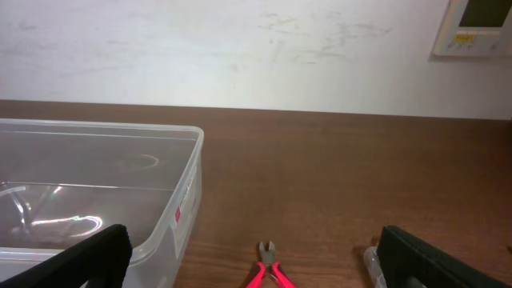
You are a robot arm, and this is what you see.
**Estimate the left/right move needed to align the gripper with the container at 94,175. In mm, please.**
225 mm left

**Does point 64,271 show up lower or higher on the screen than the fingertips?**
lower

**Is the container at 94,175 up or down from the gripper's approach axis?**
down

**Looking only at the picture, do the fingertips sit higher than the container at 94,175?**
no

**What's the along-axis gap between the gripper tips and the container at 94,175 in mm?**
237 mm

